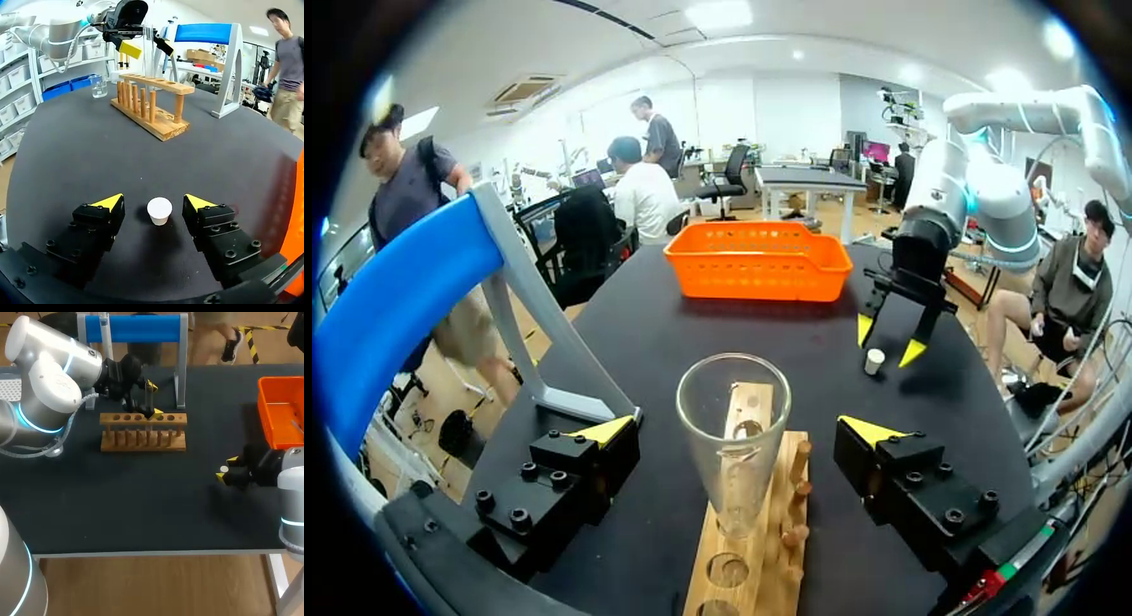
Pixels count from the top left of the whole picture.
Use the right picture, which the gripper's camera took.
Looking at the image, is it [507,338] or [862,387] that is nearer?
[507,338]

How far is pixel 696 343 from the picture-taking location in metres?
0.37

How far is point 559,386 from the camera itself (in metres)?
0.32

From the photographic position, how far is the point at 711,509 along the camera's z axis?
0.617 ft

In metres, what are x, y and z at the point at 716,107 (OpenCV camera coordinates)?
(-0.331, -3.792, 3.762)

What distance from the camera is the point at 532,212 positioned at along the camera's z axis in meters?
0.86

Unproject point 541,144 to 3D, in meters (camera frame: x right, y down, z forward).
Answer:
(-3.714, -3.404, 3.399)

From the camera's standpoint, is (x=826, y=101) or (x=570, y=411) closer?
(x=570, y=411)

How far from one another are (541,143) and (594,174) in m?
3.76

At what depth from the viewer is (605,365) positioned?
1.135ft

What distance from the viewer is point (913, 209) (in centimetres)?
28.2

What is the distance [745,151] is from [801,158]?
39.17 inches

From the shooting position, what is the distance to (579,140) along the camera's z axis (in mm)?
4232

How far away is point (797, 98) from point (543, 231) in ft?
16.15

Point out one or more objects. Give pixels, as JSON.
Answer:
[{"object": "clear glass test tube", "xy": [734, 438]}]

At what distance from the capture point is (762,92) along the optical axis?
11.519 feet

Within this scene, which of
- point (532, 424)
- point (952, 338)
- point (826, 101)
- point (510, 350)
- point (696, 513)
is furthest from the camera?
point (826, 101)

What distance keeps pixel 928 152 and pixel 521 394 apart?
71.7 cm
